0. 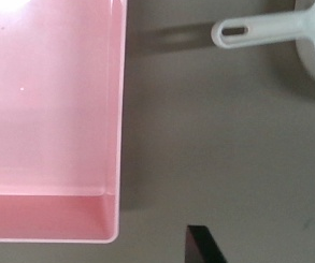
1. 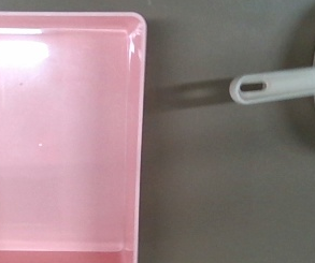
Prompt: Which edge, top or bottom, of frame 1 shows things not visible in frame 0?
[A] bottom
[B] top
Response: B

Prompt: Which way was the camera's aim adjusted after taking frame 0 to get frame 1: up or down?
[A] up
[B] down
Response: A

